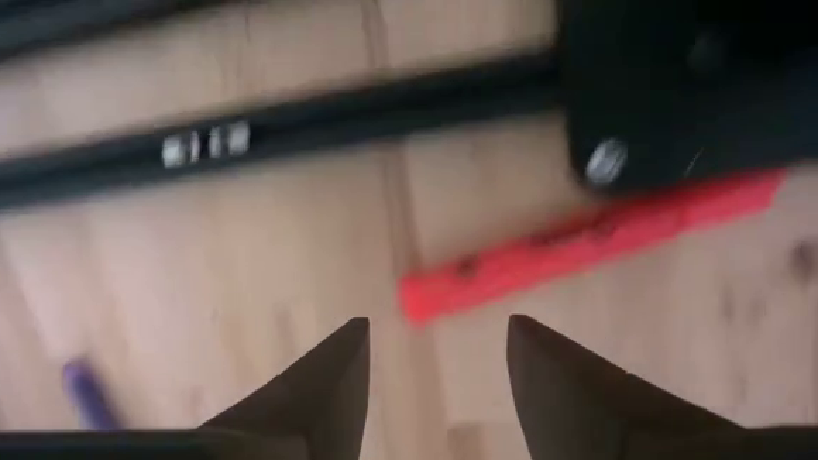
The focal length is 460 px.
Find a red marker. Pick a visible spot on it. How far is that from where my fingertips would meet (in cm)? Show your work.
Where the fingertips would meet: pixel (442, 335), depth ≈ 10.9 cm
Red marker: pixel (587, 247), depth ≈ 15.0 cm
Ahead = object depth − fingertip depth = 15.0 − 10.9 = 4.1 cm
Right of the fingertips ≈ 5.2 cm
Down from the fingertips ≈ -2.2 cm
Total distance = √(ahead² + right² + down²) = √(4.1² + 5.2² + (-2.2)²) = 7.0 cm
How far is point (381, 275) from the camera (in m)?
0.182
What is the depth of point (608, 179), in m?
0.131
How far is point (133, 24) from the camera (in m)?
0.163
